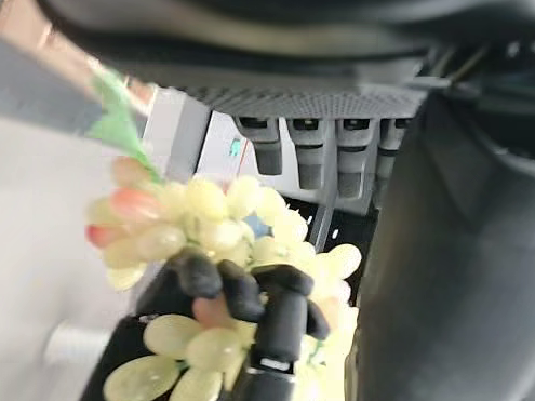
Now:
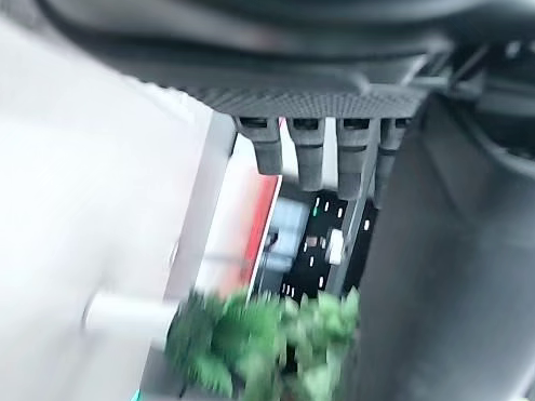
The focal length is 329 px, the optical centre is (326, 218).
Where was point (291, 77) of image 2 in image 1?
on the gripper
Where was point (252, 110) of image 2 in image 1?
on the gripper
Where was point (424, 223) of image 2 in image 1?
on the gripper
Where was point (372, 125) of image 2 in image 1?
on the gripper
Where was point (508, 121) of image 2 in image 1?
on the gripper
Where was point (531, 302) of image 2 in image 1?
on the gripper
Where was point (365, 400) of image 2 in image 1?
on the gripper
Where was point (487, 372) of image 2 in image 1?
on the gripper
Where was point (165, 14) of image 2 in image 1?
on the gripper
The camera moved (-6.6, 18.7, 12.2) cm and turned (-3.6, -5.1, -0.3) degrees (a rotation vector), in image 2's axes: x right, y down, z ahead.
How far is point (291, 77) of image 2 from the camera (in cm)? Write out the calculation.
In image 1: it moves with the camera, so can't triangulate
Estimated depth ≈ 5.6 cm
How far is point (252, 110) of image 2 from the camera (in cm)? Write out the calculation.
In image 1: it moves with the camera, so can't triangulate
Estimated depth ≈ 9.4 cm
